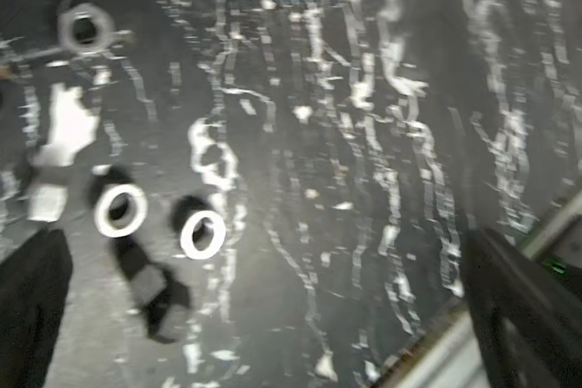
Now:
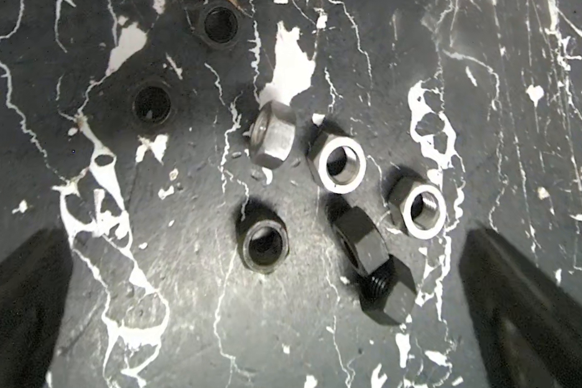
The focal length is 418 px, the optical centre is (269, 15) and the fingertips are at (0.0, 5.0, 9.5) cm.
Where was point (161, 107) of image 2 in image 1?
out of view
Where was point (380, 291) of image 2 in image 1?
[161, 315]
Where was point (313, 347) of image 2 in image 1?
[103, 382]
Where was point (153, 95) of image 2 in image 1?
out of view
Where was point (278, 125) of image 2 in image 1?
[44, 191]
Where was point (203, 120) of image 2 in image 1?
out of view
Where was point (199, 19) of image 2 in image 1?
out of view
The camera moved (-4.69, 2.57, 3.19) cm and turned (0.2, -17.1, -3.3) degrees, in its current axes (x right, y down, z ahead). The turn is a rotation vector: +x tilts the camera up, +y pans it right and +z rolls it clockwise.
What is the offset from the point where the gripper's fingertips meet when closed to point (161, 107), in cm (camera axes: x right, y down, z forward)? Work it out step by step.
Same point in image 1: out of view, so can't triangulate
Depth ≈ 17.9 cm
Right of the camera ≈ -4.6 cm
Down from the camera ≈ 3.7 cm
Offset = (right, down, depth) - fingertips = (-4.6, 3.7, 17.9) - (0.0, 5.0, 9.5) = (-4.6, -1.3, 8.4) cm
If I closed now, would that point be between the fingertips? no
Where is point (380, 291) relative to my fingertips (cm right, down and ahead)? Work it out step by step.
Same point in image 1: (161, 315)
Lens distortion: small
With the camera's turn undone = (161, 315) rotated by (-0.2, 17.1, 3.3) degrees = (271, 303)
Parallax in x = 271 - 380 = -109 px
Pixels from centre = 271 - 269 = 2 px
Depth = (focal length · move right - pixels from centre · move ahead) / parallax = (418 · (-4.69) - 2 · 3.19) / (-109) = (-1960.42 - 6.38) / (-109) = -1966.8 / (-109) = 18.0 cm
Right of the camera ≈ 4.8 cm
Down from the camera ≈ 11.1 cm
Offset = (right, down, depth) - fingertips = (4.8, 11.1, 18.0) - (0.0, 5.0, 9.5) = (4.8, 6.1, 8.5) cm
If I closed now, would that point be between the fingertips? no
